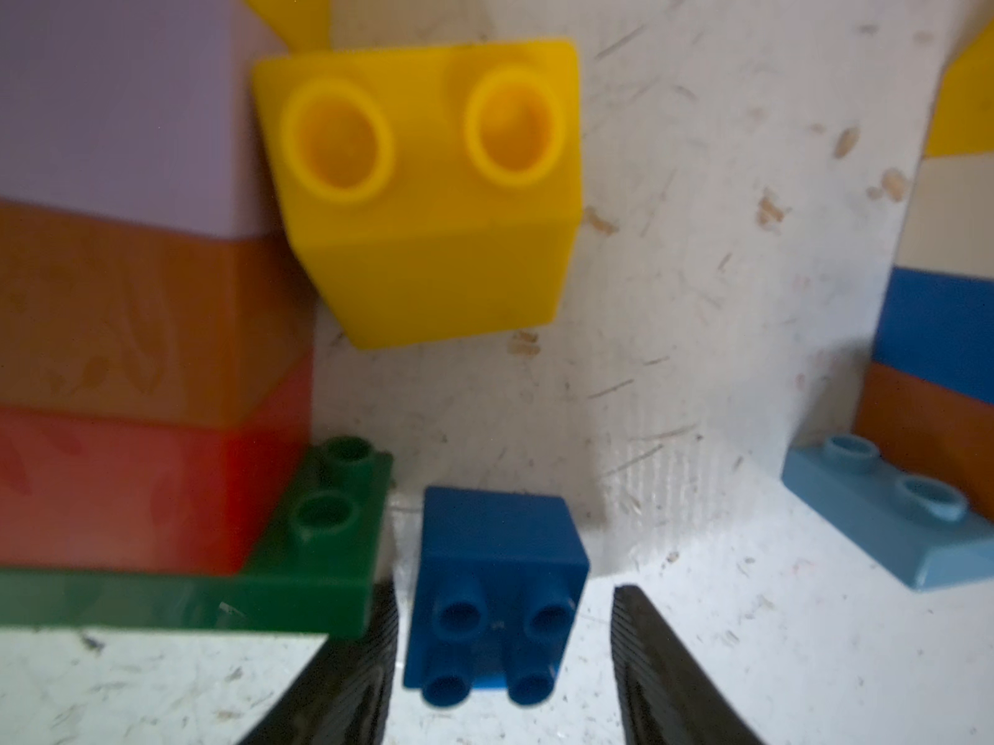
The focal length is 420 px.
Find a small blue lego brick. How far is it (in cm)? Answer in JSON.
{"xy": [902, 513], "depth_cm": 7.7}
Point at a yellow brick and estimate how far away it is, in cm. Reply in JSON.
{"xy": [426, 146], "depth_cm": 4.2}
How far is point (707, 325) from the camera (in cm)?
8.4
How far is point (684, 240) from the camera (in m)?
0.078
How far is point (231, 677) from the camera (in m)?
0.097
